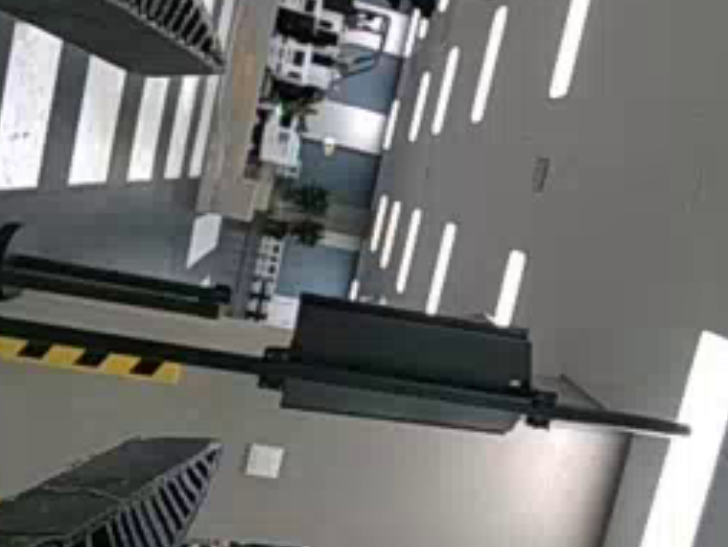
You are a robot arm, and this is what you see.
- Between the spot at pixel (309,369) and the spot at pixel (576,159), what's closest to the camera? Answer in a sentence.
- Checking the spot at pixel (309,369) against the spot at pixel (576,159), the one with less depth is the spot at pixel (309,369).
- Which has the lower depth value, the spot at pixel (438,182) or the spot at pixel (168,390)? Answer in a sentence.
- Checking the spot at pixel (438,182) against the spot at pixel (168,390), the one with less depth is the spot at pixel (168,390).
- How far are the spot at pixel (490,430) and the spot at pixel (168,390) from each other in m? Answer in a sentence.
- Measured in 3D, the distance from the spot at pixel (490,430) to the spot at pixel (168,390) is 1.18 metres.
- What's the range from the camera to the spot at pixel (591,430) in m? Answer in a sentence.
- In camera coordinates, the spot at pixel (591,430) has a depth of 2.55 metres.
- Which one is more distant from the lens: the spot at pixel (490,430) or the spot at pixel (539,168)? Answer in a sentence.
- Measured from the camera, the farther of the spot at pixel (490,430) and the spot at pixel (539,168) is the spot at pixel (539,168).
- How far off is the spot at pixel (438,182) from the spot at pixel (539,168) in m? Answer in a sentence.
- The distance of the spot at pixel (539,168) from the spot at pixel (438,182) is about 3.33 metres.
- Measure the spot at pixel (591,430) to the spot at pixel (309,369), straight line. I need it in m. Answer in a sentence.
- Going straight from the spot at pixel (591,430) to the spot at pixel (309,369) covers 1.47 metres.
